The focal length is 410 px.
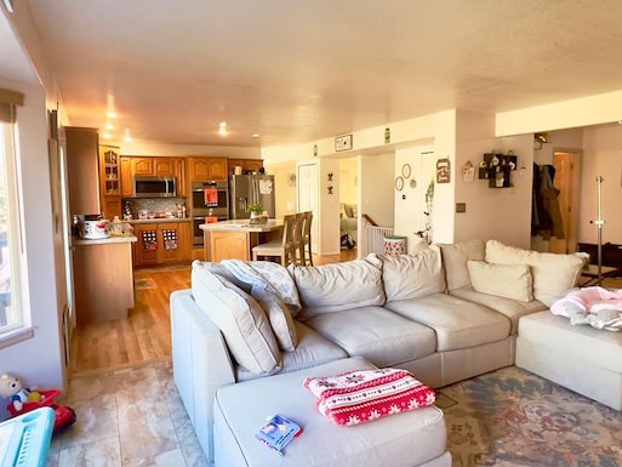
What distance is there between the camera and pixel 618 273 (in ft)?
17.3

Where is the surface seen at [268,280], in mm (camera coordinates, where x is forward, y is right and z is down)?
(2865, -298, 328)

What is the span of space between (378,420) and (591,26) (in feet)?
7.71

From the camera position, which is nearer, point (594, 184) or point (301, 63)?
point (301, 63)

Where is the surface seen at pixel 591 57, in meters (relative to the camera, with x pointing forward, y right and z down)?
(2.78, 1.91, -1.20)

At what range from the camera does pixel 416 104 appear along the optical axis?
14.2 ft

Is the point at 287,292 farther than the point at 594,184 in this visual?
No

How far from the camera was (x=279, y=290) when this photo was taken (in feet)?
9.39

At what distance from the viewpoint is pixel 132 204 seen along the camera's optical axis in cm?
756

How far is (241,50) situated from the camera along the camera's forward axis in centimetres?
261

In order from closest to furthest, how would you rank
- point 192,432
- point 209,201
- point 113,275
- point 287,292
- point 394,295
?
point 192,432 → point 287,292 → point 394,295 → point 113,275 → point 209,201

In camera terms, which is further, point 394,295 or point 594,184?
point 594,184

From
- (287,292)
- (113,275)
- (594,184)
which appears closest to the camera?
(287,292)

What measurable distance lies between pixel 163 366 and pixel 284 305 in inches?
52.6

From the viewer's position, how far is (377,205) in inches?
308

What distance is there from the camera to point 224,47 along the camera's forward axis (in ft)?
8.43

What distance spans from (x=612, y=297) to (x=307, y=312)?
2.24 meters

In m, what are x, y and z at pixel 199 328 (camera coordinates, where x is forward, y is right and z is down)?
(2.20, -0.60, 0.50)

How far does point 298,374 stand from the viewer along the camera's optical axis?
2131 mm

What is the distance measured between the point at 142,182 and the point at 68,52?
194 inches

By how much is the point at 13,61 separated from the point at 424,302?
10.1ft

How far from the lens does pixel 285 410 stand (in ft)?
5.87

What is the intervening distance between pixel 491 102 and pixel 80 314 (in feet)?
16.0
